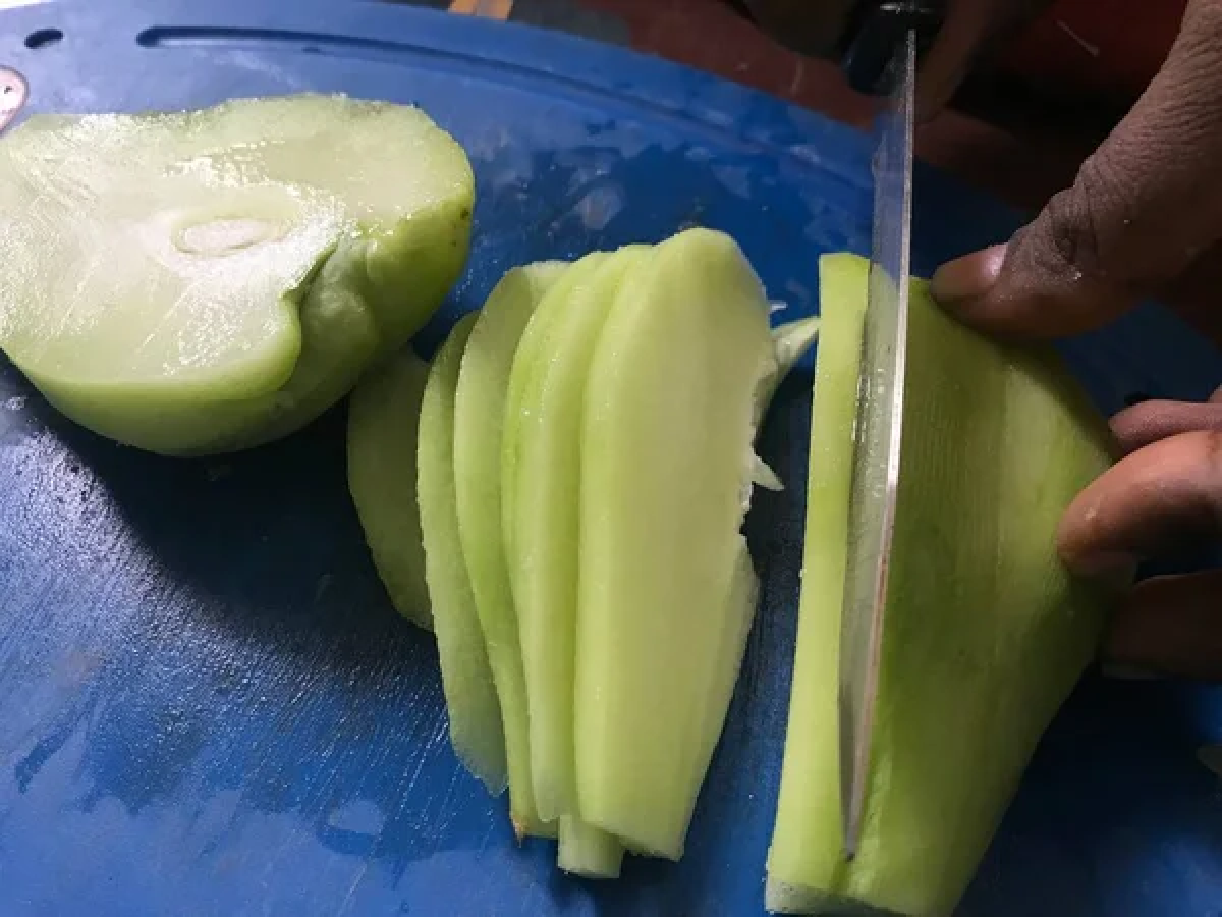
(1) How long is the cut vegetable piece located at column 660, row 530 in reality (cm)?
Solution: 9.9
(2) Let me know the depth of the cut vegetable piece located at column 660, row 530. (in cm)
Solution: 30.9
